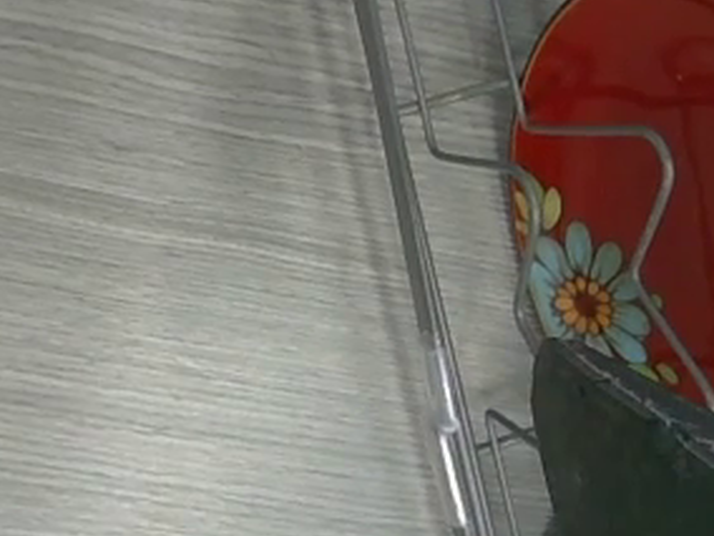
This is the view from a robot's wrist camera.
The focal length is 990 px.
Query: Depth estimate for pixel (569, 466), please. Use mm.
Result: 137 mm.
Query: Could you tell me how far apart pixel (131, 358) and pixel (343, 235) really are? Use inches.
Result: 3.0 in.
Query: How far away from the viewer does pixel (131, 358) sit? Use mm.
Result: 306 mm.
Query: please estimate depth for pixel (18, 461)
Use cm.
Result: 30.3 cm.
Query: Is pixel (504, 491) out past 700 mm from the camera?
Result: No.
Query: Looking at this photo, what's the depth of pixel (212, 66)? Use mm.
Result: 298 mm.
